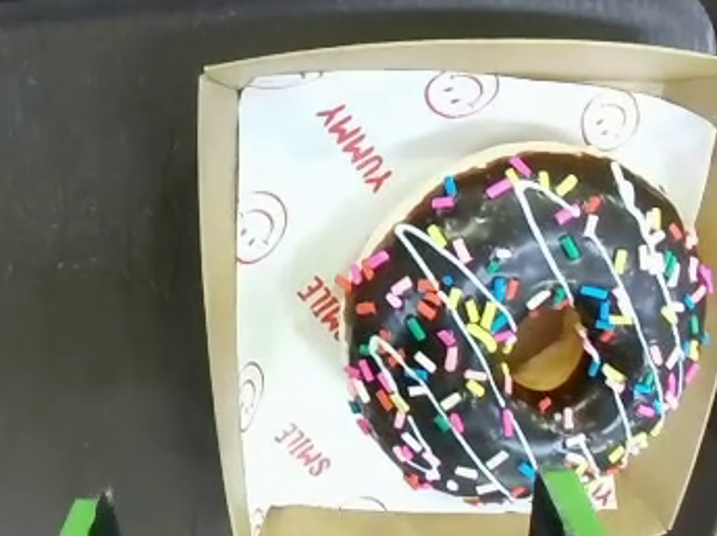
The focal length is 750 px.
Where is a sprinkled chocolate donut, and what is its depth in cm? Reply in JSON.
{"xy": [533, 237], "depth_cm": 16.0}
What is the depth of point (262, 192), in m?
0.171
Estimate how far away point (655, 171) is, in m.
0.171
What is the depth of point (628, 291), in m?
0.163
